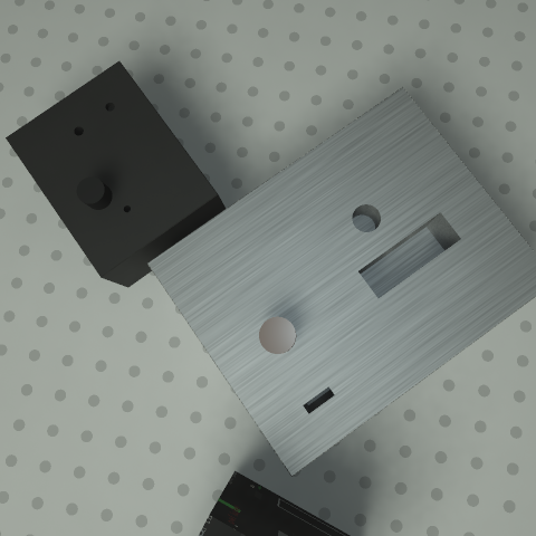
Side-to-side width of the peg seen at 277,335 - 2 cm
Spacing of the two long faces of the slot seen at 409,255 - 2 cm
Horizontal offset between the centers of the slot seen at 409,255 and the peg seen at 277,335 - 8 cm
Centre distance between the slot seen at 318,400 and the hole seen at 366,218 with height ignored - 10 cm
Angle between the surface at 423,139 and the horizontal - 0°
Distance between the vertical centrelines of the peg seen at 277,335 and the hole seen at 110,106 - 16 cm
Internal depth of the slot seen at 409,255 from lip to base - 4 cm
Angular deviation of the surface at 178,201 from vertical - 90°
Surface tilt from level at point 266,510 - 90°
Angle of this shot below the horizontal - 81°
